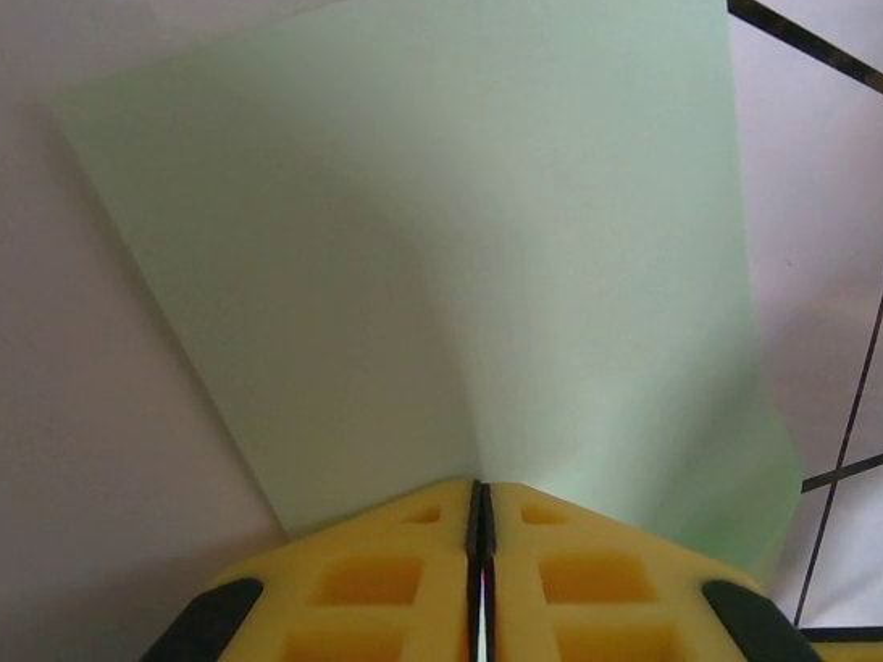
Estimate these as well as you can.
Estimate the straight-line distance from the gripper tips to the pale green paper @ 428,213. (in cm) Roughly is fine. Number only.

5

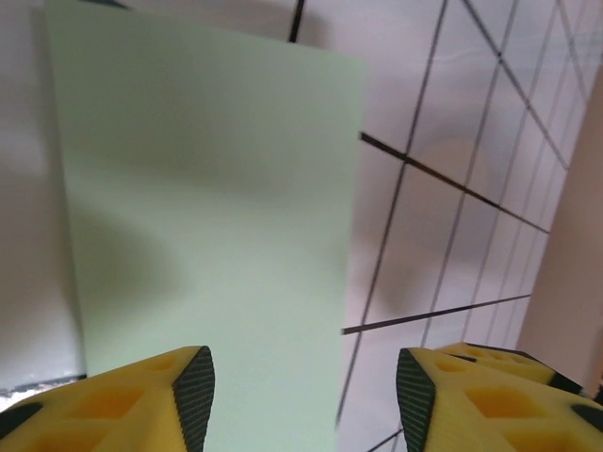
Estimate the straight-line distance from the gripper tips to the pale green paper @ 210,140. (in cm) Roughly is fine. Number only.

7

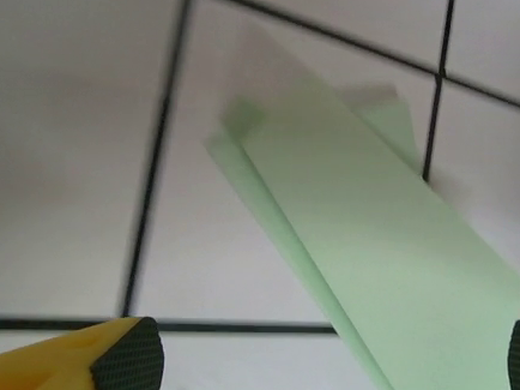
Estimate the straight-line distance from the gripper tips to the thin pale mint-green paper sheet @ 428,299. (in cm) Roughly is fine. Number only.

10

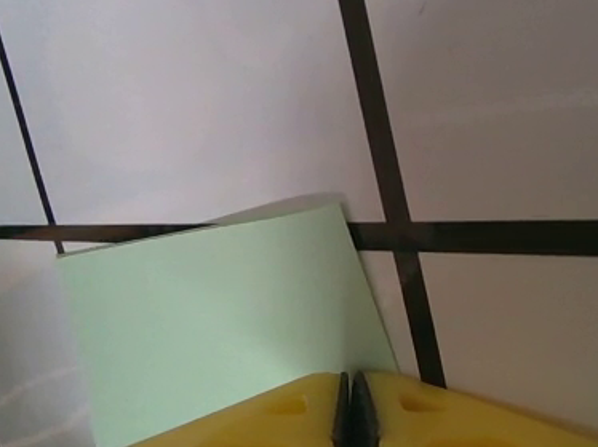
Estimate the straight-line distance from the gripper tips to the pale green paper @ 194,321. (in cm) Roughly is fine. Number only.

4

